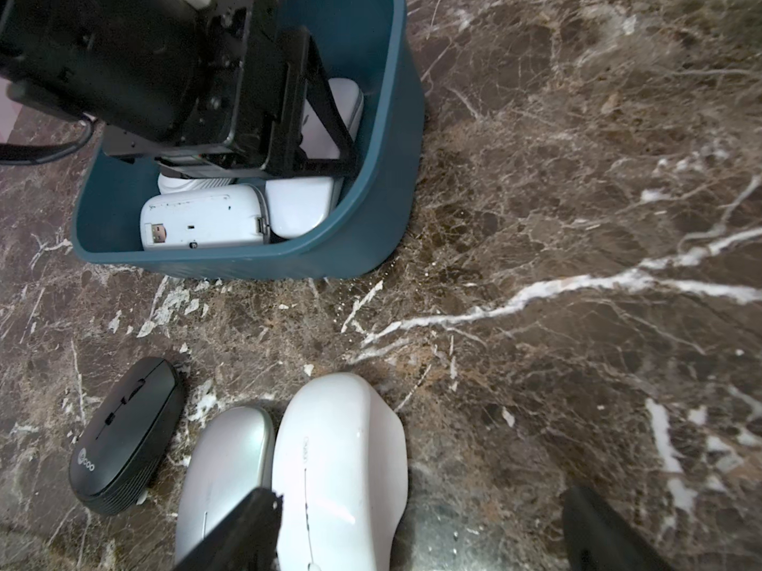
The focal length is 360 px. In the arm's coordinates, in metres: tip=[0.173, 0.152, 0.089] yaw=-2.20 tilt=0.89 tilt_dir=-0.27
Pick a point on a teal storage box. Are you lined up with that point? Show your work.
Teal storage box: pixel (352, 14)
Spot straight below the gripper: (486, 482)
Offset right in the image: about -0.055 m
Offset up in the image: about 0.245 m
Image right, in the arm's axes = (cos(yaw), sin(yaw)) = (cos(-2.20), sin(-2.20)) = (-0.589, -0.808)
Image up, in the arm's axes = (-sin(yaw), cos(yaw)) = (0.808, -0.589)
Move = offset right * image right + offset up * image up = -0.055 * (-0.589, -0.808) + 0.245 * (0.808, -0.589) = (0.230, -0.100) m
New position = tip + move = (0.173, 0.152) + (0.230, -0.100) = (0.403, 0.052) m
Distance to move = sqrt(0.230^2 + (-0.100)^2) = 0.251 m
Lined up (within 0.02 m)? 0.251 >= 0.02, so no
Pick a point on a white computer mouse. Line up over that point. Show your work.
White computer mouse: pixel (339, 457)
Spot straight below the gripper: (486, 482)
Offset right in the image: about -0.061 m
Offset up in the image: about 0.009 m
Image right, in the arm's axes = (cos(yaw), sin(yaw)) = (cos(-2.20), sin(-2.20)) = (-0.589, -0.808)
Image up, in the arm's axes = (-sin(yaw), cos(yaw)) = (0.808, -0.589)
Move = offset right * image right + offset up * image up = -0.061 * (-0.589, -0.808) + 0.009 * (0.808, -0.589) = (0.043, 0.044) m
New position = tip + move = (0.173, 0.152) + (0.043, 0.044) = (0.216, 0.196) m
Distance to move = sqrt(0.043^2 + 0.044^2) = 0.062 m
Already lined up (within 0.02 m)? 0.062 >= 0.02, so no
